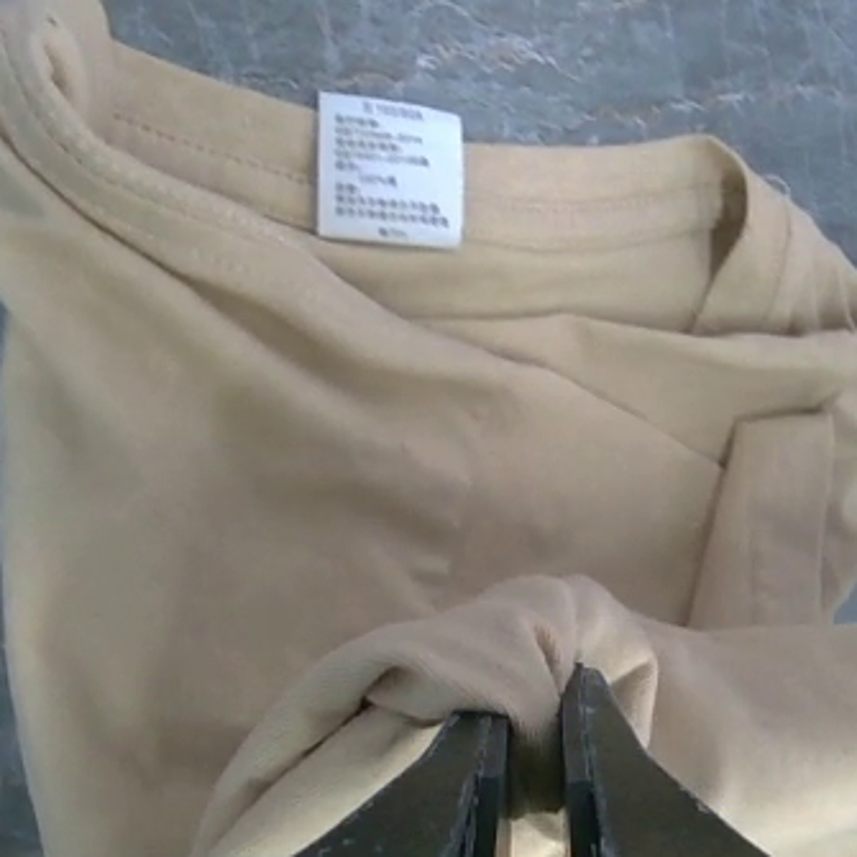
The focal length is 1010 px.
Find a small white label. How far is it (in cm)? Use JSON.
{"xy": [390, 154], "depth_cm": 21.5}
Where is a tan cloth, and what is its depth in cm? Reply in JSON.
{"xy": [287, 446], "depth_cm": 20.4}
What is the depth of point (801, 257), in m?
0.278
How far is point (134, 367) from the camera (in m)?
0.183
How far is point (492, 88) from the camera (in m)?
0.231
